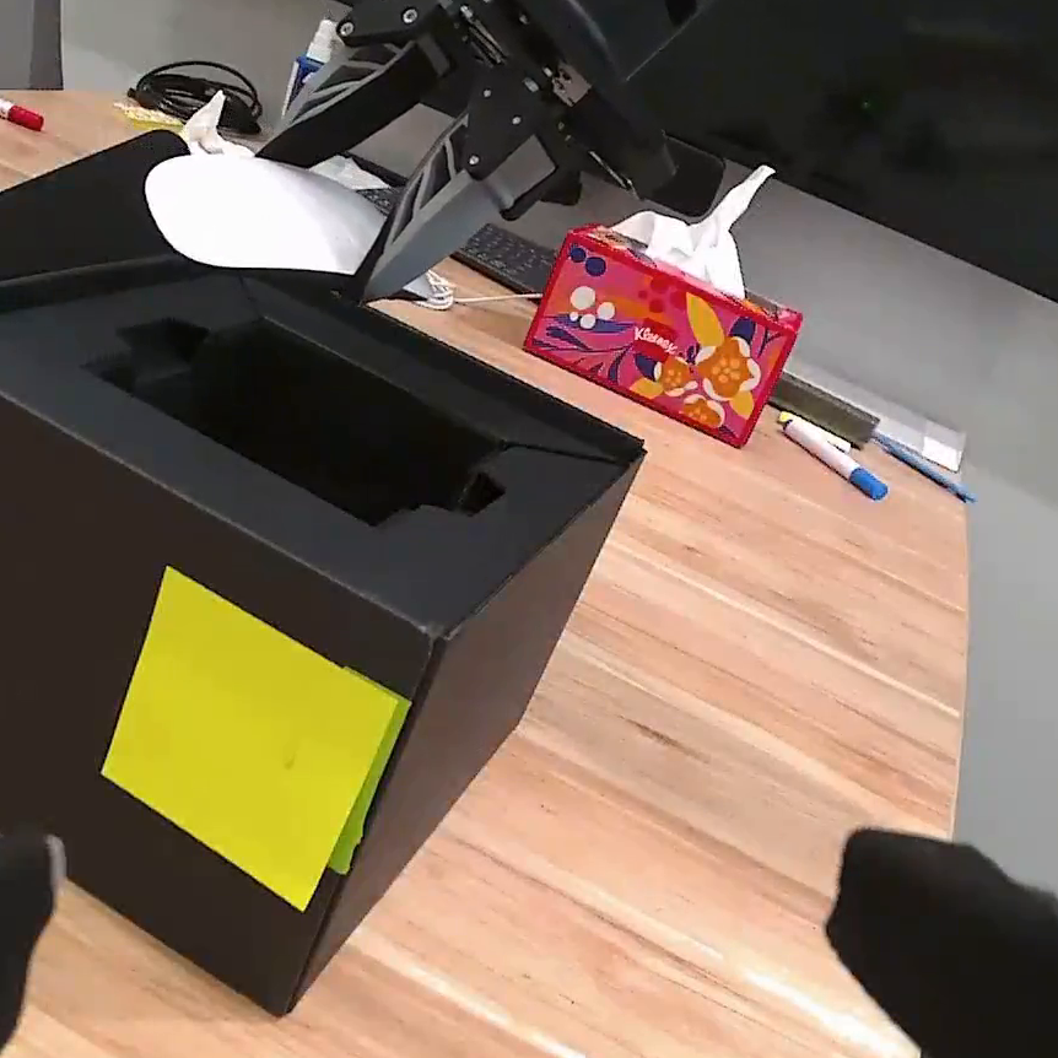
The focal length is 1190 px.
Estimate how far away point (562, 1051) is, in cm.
40.3
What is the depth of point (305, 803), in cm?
34.8
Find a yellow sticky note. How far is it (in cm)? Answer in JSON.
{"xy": [254, 740], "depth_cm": 35.3}
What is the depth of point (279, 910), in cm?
35.9
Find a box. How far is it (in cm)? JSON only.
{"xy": [702, 352], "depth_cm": 107.8}
